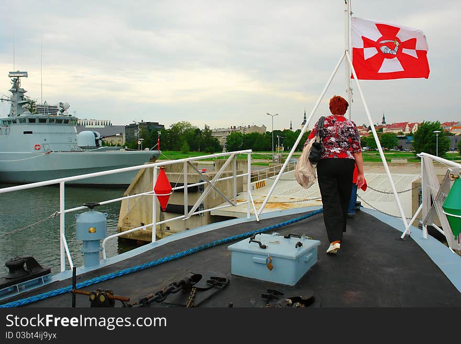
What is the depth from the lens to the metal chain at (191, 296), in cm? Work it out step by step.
Opposite edges: (194, 287), (188, 307)
Physical span across the line of sight ≈ 14.1 cm
Apparent span = sqrt((194 - 188)^2 + (307 - 287)^2) = 21 px
Focal length ≈ 350 px
Distance = focal length * physical span / apparent span = 350 * 14.1 / 21 = 235.0 cm
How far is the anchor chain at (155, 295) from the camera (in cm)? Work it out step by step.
Opposite edges: (133, 307), (186, 280)
Physical span across the line of sight ≈ 40.1 cm
Apparent span = sqrt((186 - 133)^2 + (307 - 280)^2) = 59 px
Distance = focal length * physical span / apparent span = 350 * 40.1 / 59 = 237.9 cm
